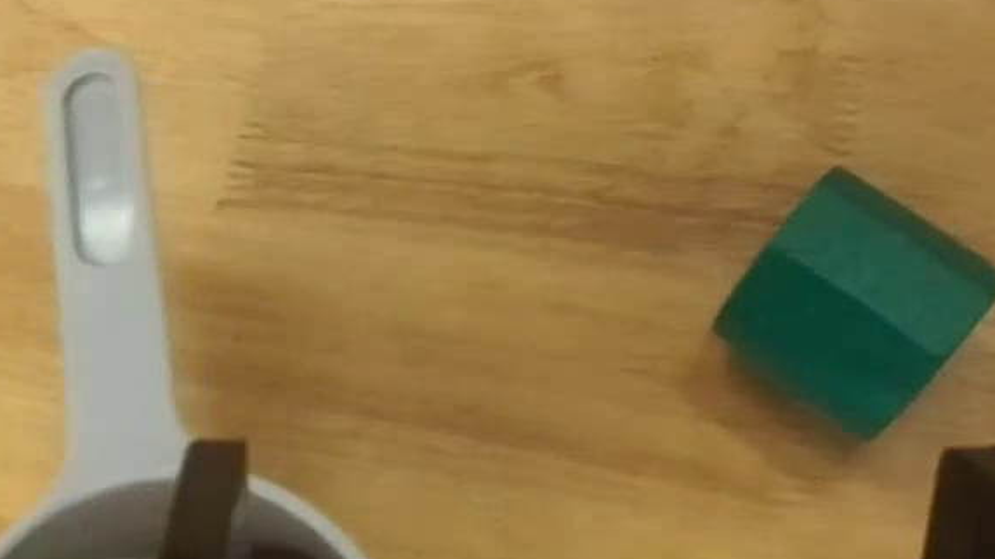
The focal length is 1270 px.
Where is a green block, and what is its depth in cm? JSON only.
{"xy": [855, 306], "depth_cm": 22.7}
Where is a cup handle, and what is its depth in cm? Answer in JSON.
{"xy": [122, 415], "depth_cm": 21.8}
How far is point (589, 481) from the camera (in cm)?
26.2
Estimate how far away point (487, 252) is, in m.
0.279
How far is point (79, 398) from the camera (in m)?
0.220
